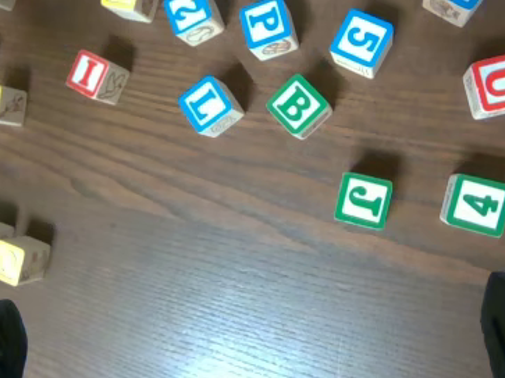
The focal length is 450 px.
how wide the blue-framed cube near (363, 40) is?
32mm.

